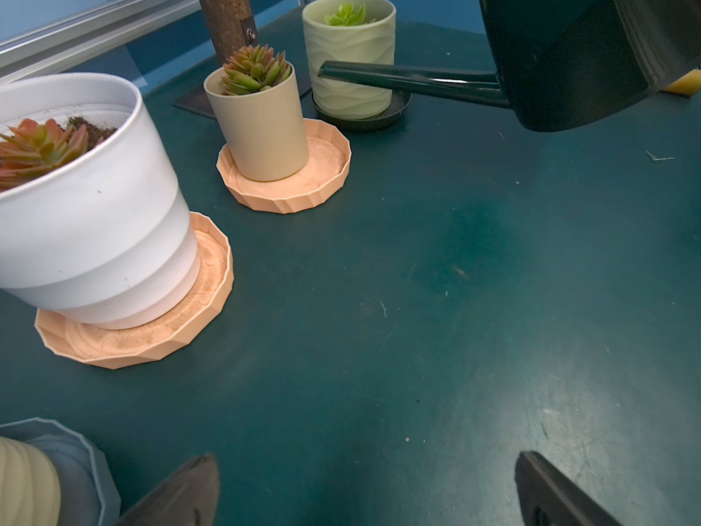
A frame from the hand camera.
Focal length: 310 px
[request] what depth is the point at (110, 323) at
[reply] Depth: 8.5 inches.
[request] What is the depth value of the point at (568, 412)?
[reply] Maybe 7.4 inches.
[request] Please compare the point at (109, 388) and the point at (608, 145) and say which is nearer to the camera.
[reply] The point at (109, 388), I think.
[request] In terms of distance from the camera, does the point at (562, 283) exceed the point at (320, 221)? Write 1 for yes and 0 for no.
[reply] 0
